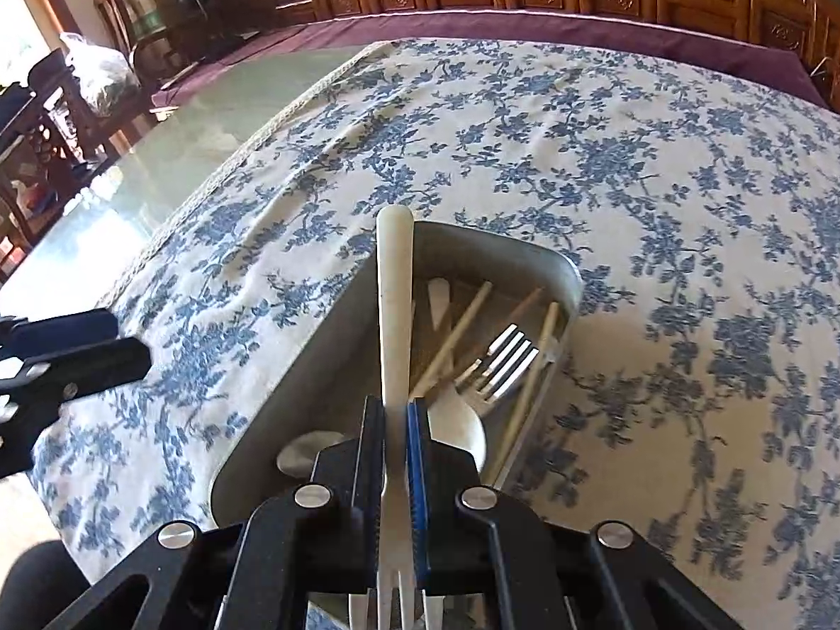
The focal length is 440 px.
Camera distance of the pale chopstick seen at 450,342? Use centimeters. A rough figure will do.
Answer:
25 cm
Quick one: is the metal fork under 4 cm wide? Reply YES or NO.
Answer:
YES
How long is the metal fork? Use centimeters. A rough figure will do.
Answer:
5 cm
